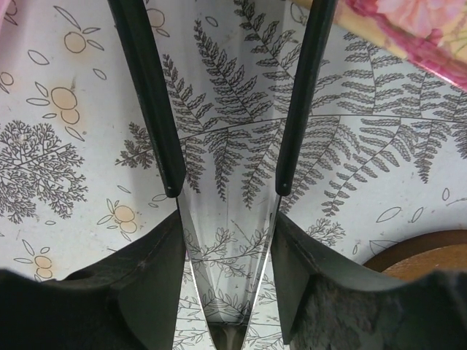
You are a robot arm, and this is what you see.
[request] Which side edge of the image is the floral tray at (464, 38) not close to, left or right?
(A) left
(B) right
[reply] A
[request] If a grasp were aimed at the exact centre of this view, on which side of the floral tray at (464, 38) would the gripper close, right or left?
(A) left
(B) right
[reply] A
